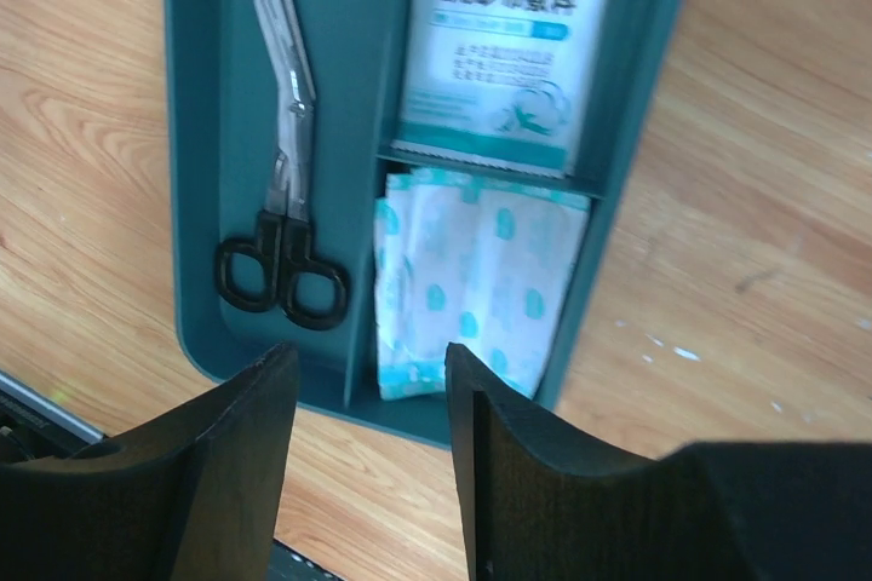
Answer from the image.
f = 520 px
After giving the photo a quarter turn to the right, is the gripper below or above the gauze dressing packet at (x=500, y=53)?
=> above
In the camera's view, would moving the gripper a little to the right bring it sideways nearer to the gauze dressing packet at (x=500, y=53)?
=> yes
